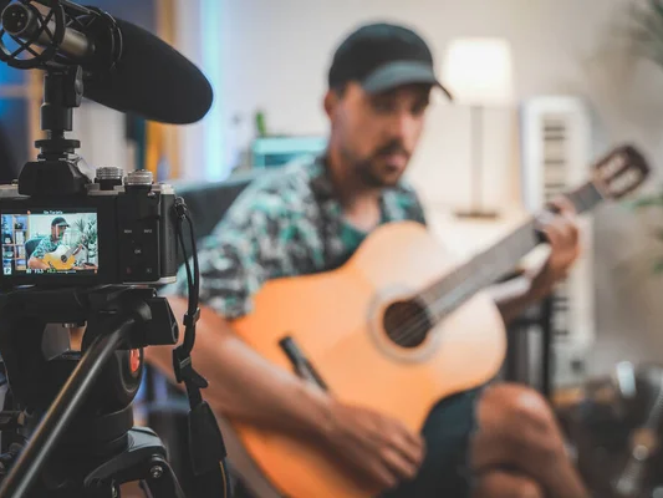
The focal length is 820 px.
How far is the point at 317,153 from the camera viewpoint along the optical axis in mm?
1858

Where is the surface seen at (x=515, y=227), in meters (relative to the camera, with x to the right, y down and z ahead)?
(0.47, -0.06, 2.10)

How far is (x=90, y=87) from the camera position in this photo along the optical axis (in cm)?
84

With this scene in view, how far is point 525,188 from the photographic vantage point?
304 centimetres

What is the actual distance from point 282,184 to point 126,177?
100cm

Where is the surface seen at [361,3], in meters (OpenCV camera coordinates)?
(0.12, -0.97, 3.22)

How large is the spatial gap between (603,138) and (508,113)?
1.32ft

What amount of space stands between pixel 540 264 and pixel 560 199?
17 centimetres

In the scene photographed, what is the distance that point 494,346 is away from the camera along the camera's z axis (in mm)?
1860

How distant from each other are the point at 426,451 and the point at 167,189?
1.18 m

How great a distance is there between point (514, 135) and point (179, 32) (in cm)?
136

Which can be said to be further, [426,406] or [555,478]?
[555,478]

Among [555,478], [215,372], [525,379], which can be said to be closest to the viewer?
[215,372]

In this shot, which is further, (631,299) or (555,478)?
(631,299)

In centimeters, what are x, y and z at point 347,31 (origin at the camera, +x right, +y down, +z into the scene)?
(6, -85, 321)

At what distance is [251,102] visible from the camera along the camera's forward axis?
327 cm

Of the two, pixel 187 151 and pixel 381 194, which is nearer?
pixel 381 194

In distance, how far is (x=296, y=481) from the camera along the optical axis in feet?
5.30

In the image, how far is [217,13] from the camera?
3.27m

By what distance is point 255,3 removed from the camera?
3234 millimetres

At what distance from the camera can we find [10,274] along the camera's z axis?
0.75m

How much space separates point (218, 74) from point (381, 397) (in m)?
1.96

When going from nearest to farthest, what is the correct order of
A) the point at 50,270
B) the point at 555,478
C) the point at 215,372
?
the point at 50,270, the point at 215,372, the point at 555,478
